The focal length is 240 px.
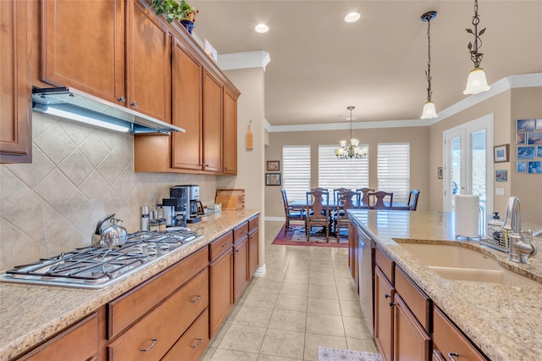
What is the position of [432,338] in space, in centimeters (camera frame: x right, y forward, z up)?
(63, 94, -61)

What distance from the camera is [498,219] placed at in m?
1.88

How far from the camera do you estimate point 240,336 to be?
6.68 feet

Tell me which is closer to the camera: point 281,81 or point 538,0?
point 538,0

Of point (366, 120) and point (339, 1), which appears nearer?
point (339, 1)

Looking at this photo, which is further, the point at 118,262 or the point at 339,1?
the point at 339,1

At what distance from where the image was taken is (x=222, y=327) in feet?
7.09

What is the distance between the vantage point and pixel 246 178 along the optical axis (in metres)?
3.34

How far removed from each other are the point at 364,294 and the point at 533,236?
121 cm

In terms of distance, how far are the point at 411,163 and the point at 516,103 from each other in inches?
122

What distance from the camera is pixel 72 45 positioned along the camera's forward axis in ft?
3.56

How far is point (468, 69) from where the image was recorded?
12.0ft

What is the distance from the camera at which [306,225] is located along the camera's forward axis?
5176 millimetres

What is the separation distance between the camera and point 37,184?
1.21m

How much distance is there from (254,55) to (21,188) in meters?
2.87

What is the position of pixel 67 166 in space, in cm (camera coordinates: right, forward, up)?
(-115, 137, 8)

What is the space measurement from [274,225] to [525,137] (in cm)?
531

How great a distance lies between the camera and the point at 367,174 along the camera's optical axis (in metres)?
7.13

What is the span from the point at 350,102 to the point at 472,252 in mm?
4353

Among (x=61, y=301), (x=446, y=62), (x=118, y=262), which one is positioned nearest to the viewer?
(x=61, y=301)

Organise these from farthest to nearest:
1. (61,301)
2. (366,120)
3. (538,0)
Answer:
(366,120)
(538,0)
(61,301)

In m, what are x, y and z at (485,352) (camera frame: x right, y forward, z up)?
(0.55, 0.62, -0.44)

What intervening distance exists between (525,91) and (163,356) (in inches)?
231
